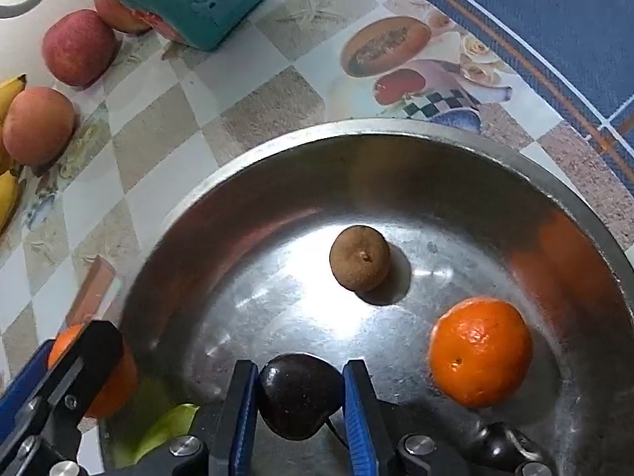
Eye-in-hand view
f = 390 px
> hey, quick one: if someone slid the dark fruit located at column 301, row 390 over to the steel bowl located at column 237, row 279, would it be getting closer to the camera or farther from it?
[A] farther
[B] closer
A
> Judging by the image, which way, down or up, should the dark fruit located at column 301, row 390 go to reach the steel bowl located at column 237, row 279?
[A] down
[B] up
B
> Is the dark fruit located at column 301, row 390 narrow enough for the fingers, given they open to 0.54in?
[A] Yes
[B] No
B
